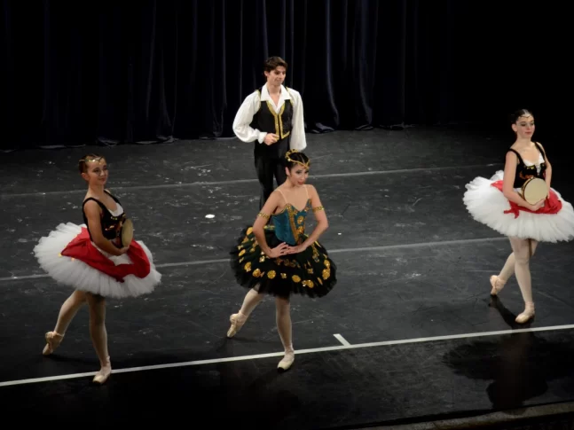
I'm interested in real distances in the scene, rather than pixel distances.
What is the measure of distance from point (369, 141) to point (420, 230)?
18.3ft

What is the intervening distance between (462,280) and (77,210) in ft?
13.2

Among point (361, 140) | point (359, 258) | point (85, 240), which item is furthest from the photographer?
point (361, 140)

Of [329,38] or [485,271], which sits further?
[329,38]

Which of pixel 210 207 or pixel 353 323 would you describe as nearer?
pixel 353 323

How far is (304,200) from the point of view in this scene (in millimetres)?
9453

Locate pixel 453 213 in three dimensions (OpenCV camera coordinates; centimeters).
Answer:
(135, -1, 1474)

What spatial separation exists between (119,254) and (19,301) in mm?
2409

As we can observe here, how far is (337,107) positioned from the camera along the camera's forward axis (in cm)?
2053

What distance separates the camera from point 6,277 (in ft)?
39.6

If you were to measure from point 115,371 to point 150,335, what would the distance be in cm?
88

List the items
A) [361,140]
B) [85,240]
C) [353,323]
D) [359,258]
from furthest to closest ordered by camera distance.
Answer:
[361,140] → [359,258] → [353,323] → [85,240]

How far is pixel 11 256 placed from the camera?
12.8m

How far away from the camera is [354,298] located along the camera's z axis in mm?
11514

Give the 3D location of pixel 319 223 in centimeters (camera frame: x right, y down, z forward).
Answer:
(17, 5, 948)

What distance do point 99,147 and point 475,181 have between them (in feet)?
26.8

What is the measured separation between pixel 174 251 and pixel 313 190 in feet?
12.0

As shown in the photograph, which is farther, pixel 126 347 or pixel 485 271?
pixel 485 271

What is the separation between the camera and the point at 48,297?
11.5 m

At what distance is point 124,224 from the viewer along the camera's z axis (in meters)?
9.11

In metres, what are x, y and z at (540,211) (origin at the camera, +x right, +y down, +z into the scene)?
(1.48, -0.02, 10.60)

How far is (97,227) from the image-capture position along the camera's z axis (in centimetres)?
889

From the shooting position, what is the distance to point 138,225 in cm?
1412
